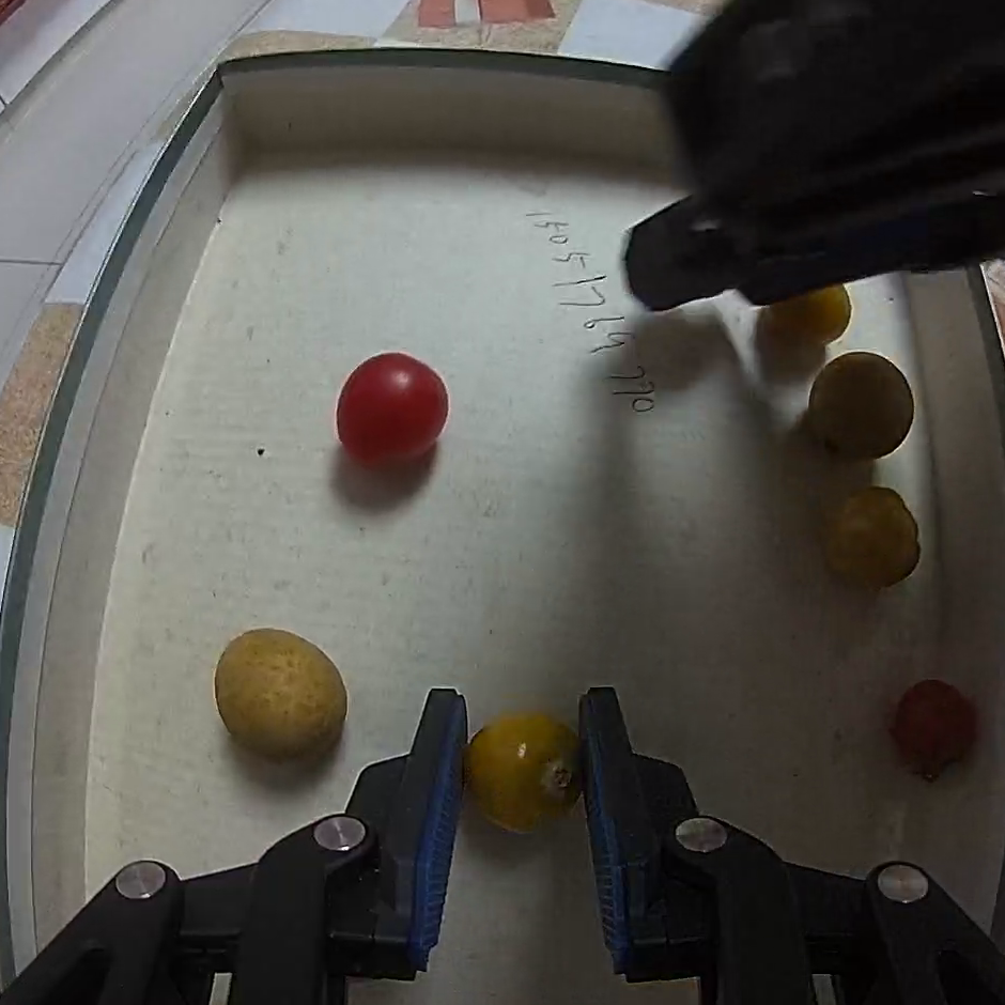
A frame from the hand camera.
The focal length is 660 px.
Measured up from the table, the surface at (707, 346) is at 0 cm.
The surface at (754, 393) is 0 cm above the table.
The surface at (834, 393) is 2 cm above the table.
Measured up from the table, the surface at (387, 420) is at 2 cm.
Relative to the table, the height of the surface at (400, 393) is 2 cm.
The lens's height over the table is 13 cm.
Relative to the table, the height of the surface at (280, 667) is 2 cm.
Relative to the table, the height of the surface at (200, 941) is 6 cm.
